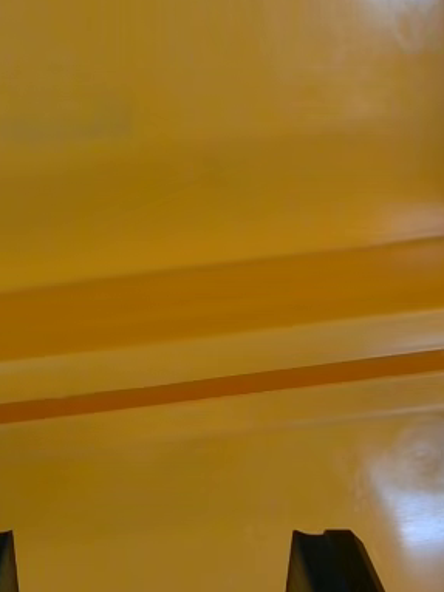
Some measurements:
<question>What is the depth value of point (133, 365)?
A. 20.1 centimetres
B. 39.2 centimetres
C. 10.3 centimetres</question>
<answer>A</answer>
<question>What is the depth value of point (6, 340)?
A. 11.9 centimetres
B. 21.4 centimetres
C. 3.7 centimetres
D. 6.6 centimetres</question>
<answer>B</answer>
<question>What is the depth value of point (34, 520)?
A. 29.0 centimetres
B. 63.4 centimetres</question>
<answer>A</answer>
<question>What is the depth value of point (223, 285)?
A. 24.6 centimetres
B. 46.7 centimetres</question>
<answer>A</answer>
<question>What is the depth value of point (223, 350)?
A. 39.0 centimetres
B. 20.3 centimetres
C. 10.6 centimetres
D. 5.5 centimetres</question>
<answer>B</answer>
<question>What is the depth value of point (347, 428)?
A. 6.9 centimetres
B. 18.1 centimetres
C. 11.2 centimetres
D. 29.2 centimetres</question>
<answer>D</answer>
